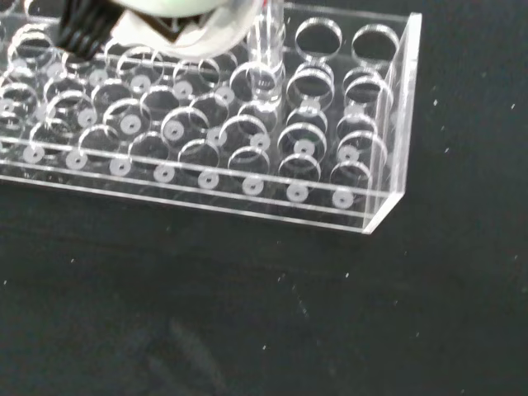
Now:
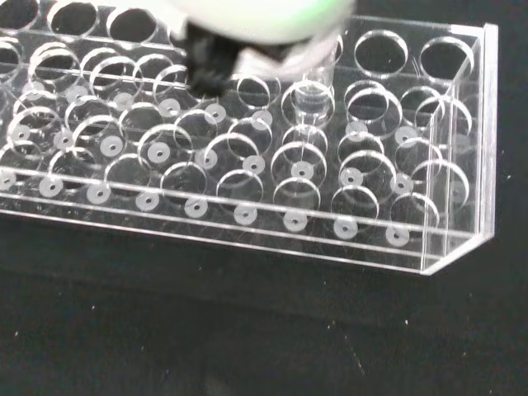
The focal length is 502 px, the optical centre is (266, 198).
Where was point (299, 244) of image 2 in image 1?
[257, 206]
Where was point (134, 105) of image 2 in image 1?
[106, 81]
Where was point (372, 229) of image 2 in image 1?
[321, 193]
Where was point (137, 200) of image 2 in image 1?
[111, 166]
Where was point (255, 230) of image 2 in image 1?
[218, 194]
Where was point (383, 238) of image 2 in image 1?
[330, 201]
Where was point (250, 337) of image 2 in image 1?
[210, 286]
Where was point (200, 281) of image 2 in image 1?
[167, 238]
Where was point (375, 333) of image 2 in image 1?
[320, 284]
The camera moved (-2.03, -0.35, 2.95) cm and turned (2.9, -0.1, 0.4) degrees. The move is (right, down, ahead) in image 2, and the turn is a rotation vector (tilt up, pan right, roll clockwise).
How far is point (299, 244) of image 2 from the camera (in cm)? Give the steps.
In image 1: (257, 206)
Lens distortion: small
Corrected for the turn = (257, 206) rotated by (-2.9, 0.1, -0.4) degrees = (258, 232)
Disparity in x = 258 - 299 = -41 px
Pixels from centre = 258 - 266 = -8 px
Depth = (focal length * move right - pixels from centre * move ahead) / disparity = (502 * (-2.03) - (-8) * 2.95) / (-41) = (-1019.06 - (-23.6)) / (-41) = -995.46 / (-41) = 24.3 cm
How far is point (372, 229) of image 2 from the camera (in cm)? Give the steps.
In image 1: (321, 193)
Lens distortion: small
Corrected for the turn = (321, 193) rotated by (-2.9, 0.1, -0.4) degrees = (322, 218)
Disparity in x = 322 - 372 = -50 px
Pixels from centre = 322 - 266 = 56 px
Depth = (focal length * move right - pixels from centre * move ahead) / disparity = (502 * (-2.03) - 56 * 2.95) / (-50) = (-1019.06 - 165.2) / (-50) = -1184.26 / (-50) = 23.7 cm
